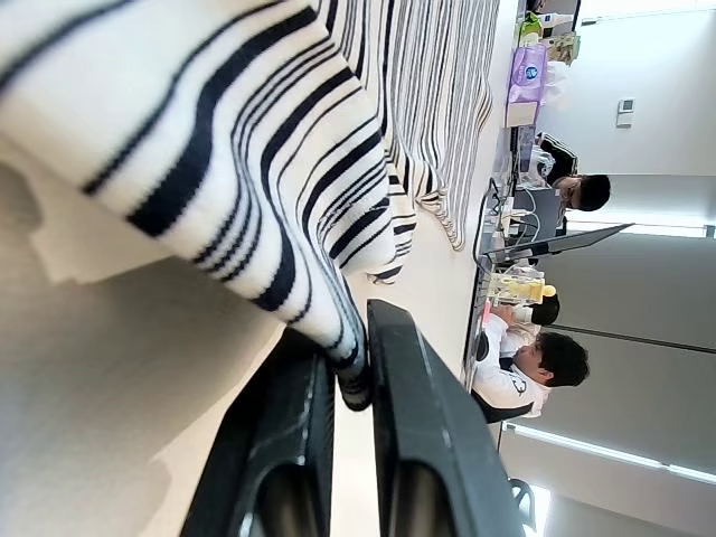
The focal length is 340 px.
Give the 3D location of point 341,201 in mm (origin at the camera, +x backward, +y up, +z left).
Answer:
(-97, 25, 4)

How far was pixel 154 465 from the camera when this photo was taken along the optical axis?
0.082 m

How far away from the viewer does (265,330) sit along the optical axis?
0.106 m

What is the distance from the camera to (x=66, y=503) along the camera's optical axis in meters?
0.065

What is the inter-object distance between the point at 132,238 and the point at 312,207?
4.0 cm

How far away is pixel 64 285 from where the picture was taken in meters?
0.059

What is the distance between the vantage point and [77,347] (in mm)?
63

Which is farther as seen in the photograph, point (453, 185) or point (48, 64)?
point (453, 185)

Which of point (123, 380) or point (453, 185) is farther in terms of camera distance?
point (453, 185)

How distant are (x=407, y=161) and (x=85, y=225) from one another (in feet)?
0.506

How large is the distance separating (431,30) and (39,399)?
0.230m

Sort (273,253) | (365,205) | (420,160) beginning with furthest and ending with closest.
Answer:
(420,160) → (365,205) → (273,253)

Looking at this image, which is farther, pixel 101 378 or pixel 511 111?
pixel 511 111

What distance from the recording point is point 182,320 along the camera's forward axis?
82 millimetres

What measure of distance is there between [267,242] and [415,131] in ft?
0.528

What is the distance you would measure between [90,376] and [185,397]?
0.079 ft

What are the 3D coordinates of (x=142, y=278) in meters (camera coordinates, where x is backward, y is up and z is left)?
(-0.072, 0.002, 0.045)

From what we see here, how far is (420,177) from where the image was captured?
206 millimetres

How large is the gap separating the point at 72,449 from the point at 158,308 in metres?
0.031

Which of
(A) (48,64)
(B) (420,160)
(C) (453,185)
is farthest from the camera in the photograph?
(C) (453,185)

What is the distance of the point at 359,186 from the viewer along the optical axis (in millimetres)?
100

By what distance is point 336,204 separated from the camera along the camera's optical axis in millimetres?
96

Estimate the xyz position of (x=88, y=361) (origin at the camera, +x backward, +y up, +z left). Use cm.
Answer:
(-6.5, -1.4, 5.1)
